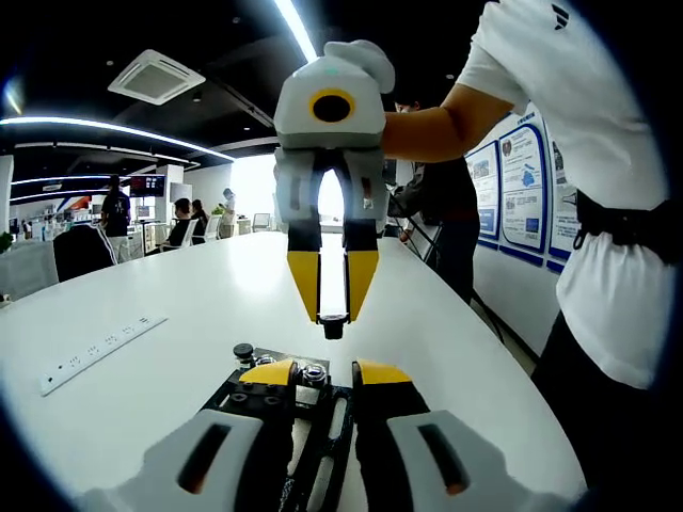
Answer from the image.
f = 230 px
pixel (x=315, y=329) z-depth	0.34 metres
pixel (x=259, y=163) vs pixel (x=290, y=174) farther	pixel (x=259, y=163)
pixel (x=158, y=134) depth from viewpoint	2.84 metres
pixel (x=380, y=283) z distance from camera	0.58 metres
